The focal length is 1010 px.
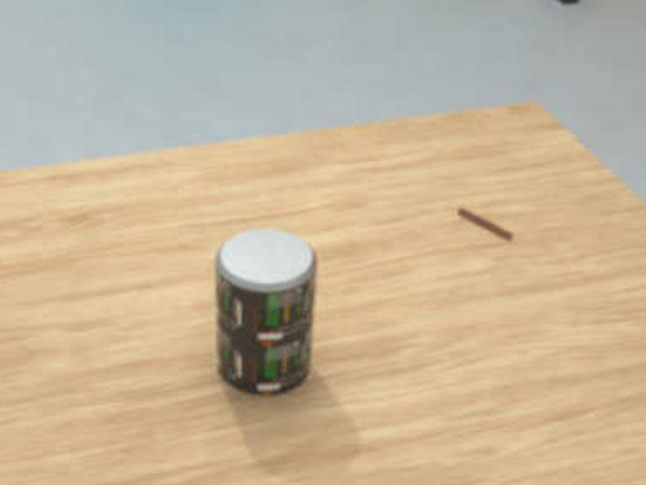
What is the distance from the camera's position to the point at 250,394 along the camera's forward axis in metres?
0.761

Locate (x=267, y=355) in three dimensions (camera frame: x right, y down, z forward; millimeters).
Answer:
(-41, 83, 736)

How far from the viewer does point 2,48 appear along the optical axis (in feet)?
8.916

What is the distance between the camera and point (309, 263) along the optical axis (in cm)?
72.3

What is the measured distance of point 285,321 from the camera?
0.722 meters

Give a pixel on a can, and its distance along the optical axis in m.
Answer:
[265, 311], 0.712 m

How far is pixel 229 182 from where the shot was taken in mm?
1011

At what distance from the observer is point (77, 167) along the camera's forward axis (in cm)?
102.1

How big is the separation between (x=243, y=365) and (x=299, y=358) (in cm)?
4.2

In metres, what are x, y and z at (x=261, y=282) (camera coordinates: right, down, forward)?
(-0.043, 0.028, 0.703)

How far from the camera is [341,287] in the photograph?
88.1 centimetres

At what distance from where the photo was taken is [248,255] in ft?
2.388
